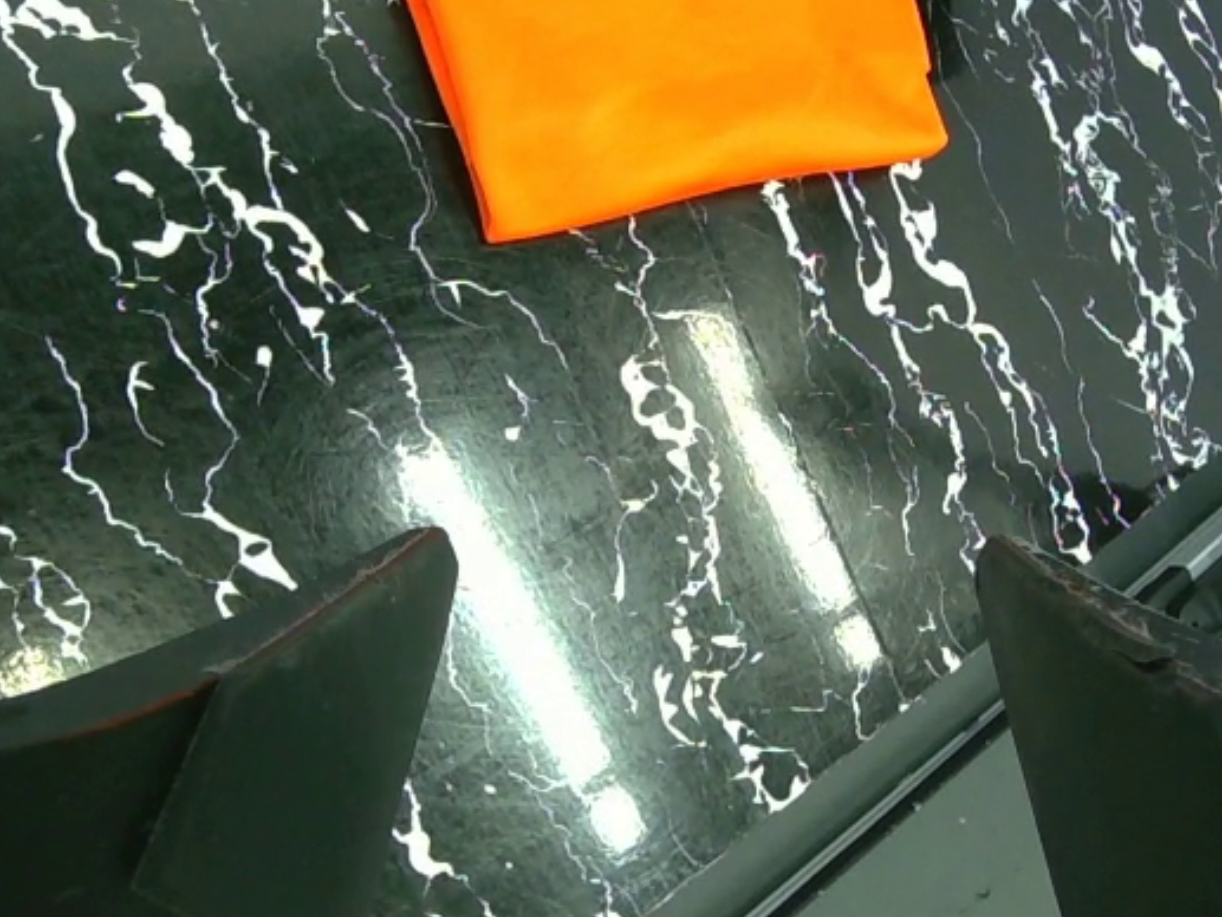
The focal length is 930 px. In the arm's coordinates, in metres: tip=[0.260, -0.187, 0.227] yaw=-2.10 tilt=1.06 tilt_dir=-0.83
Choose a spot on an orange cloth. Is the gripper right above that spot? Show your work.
Orange cloth: pixel (653, 31)
Where the gripper would land: (444, 546)
Error right in the picture ≈ 0.064 m
Error up in the picture ≈ 0.204 m
Picture right, in the arm's axes = (cos(yaw), sin(yaw)) = (cos(-2.10), sin(-2.10)) = (-0.505, -0.863)
Picture up, in the arm's axes = (-sin(yaw), cos(yaw)) = (0.863, -0.505)
Move = error right × picture right + error up × picture up = 0.064 × (-0.505, -0.863) + 0.204 × (0.863, -0.505) = (0.144, -0.158) m
New position = tip + move = (0.260, -0.187) + (0.144, -0.158) = (0.404, -0.345) m
Length of the move = √(0.144² + (-0.158)²) = 0.214 m
Lined up (within 0.02 m)? 0.214 ≥ 0.02, so no
